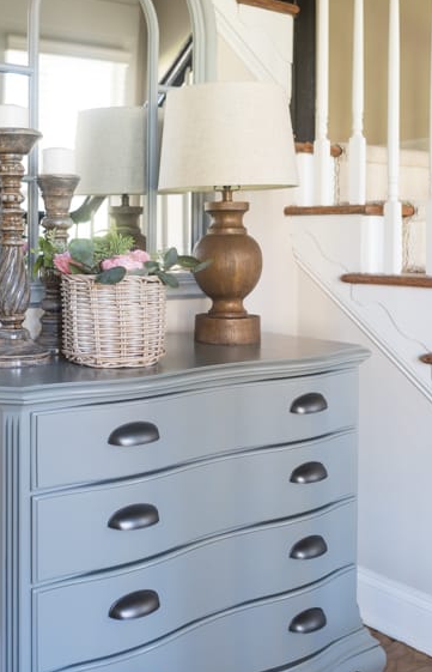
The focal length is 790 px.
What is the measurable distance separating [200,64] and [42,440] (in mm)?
1264

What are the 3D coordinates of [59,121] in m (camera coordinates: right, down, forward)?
(-0.38, -0.51, 1.89)

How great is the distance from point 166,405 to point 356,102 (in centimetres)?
124

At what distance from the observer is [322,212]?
7.59 feet

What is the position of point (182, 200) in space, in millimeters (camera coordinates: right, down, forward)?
(-93, -373, 2185)

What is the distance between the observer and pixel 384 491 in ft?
7.43

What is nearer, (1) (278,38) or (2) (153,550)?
(2) (153,550)

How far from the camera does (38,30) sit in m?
1.87

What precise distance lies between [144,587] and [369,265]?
1.16 metres

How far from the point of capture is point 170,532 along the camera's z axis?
1539 mm

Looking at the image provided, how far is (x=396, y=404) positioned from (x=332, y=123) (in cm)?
194

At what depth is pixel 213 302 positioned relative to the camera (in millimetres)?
2013

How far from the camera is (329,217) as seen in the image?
2307 millimetres

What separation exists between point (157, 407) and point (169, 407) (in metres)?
0.03

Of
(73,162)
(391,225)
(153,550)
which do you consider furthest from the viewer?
(391,225)

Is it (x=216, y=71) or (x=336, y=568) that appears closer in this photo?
(x=336, y=568)

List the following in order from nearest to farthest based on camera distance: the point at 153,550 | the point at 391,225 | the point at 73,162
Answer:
the point at 153,550, the point at 73,162, the point at 391,225

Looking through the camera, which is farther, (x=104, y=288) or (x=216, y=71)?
(x=216, y=71)

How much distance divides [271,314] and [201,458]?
2.93 ft

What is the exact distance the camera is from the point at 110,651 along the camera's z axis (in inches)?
57.5

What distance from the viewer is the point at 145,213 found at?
2088 mm

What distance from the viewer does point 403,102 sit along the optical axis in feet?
11.2

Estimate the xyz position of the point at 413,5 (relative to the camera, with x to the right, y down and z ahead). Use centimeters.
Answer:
(82, -138, 335)
